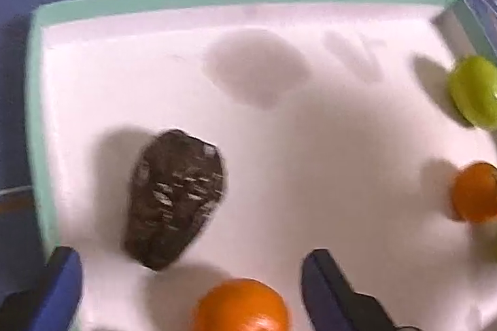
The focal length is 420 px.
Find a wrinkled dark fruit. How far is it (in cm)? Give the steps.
Pixel: (178, 181)
Opposite edges: (138, 261), (199, 140)
Size in the image = sqrt((199 - 138)^2 + (261 - 140)^2) = 136 px
Real size: about 5.2 cm
Depth = focal length * real size / size in the image = 420 * 5.2 / 136 = 16.1 cm
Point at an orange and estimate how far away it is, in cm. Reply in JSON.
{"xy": [242, 323], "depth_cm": 13.7}
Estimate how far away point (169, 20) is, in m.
0.211
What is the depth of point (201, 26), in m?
0.222
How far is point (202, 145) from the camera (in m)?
0.164
